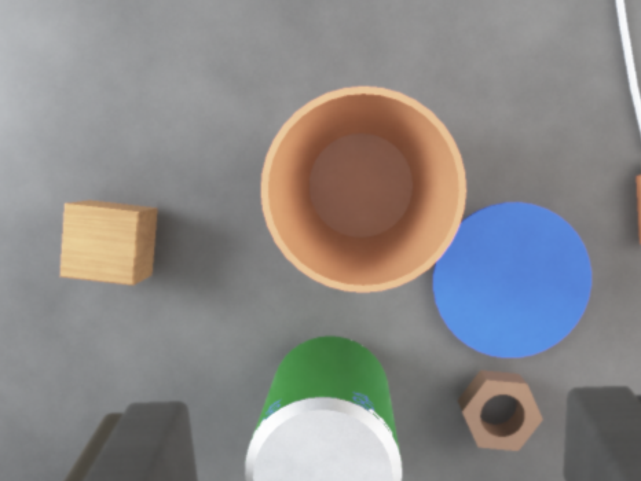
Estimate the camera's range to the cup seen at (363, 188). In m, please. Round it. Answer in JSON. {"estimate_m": 0.41}
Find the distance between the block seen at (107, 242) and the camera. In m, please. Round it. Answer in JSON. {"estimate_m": 0.39}
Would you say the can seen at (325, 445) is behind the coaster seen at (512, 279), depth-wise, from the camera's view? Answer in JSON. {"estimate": false}
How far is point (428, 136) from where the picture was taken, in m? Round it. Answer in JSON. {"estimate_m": 0.35}
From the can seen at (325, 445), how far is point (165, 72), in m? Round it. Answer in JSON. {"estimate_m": 0.22}
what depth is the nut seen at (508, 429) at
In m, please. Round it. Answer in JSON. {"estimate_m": 0.42}
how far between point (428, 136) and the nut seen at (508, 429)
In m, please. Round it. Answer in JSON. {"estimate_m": 0.18}
